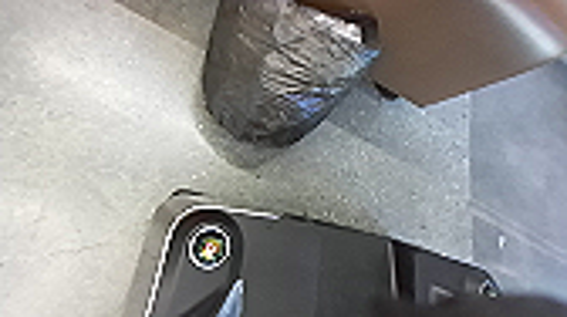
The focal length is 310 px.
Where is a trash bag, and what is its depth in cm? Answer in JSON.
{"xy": [291, 55], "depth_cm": 49.7}
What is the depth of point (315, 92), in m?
0.544
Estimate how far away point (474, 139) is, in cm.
112.8
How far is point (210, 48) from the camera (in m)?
0.594
